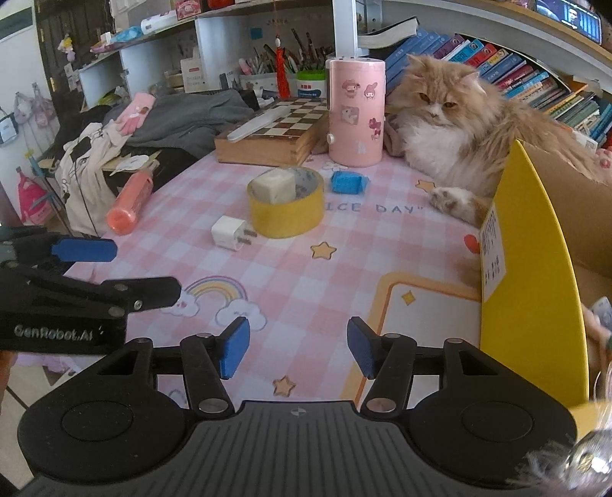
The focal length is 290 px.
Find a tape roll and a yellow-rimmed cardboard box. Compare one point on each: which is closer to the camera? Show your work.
Tape roll: at (294, 218), depth ≈ 29.0 cm
Yellow-rimmed cardboard box: at (530, 330), depth ≈ 11.5 cm
Depths: 11.5 < 29.0
Closer: yellow-rimmed cardboard box
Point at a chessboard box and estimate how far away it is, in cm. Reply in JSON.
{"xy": [283, 143], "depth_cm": 39.6}
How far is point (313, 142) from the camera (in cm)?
44.4
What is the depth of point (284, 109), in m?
0.485
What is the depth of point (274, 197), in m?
0.293
